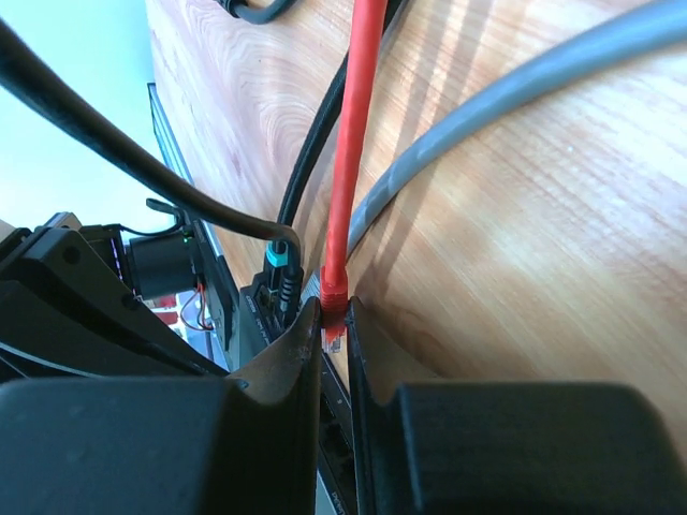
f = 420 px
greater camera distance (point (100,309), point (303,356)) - point (100,309)
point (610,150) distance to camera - 6.3 cm
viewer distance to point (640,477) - 3.0 cm
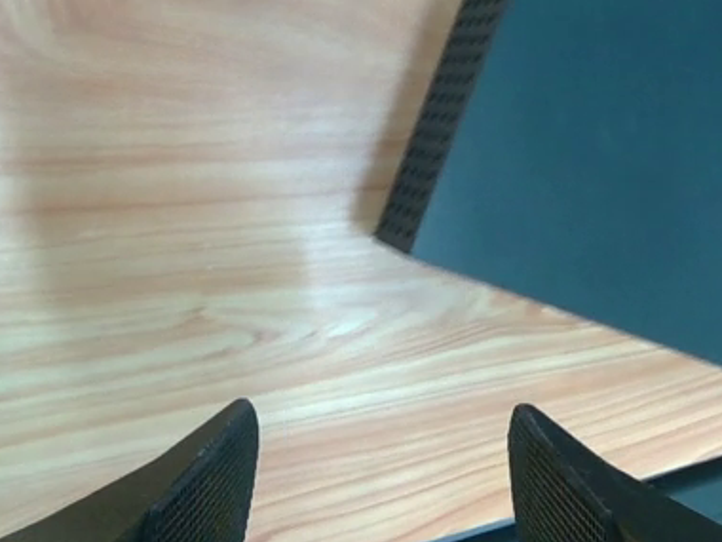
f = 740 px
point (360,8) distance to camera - 18.9 cm
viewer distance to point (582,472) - 10.5 cm
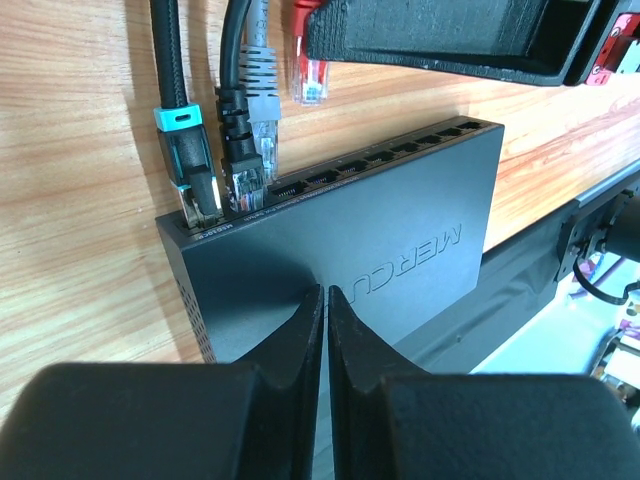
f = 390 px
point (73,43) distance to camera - 9.6 cm
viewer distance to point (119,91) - 10.6 cm
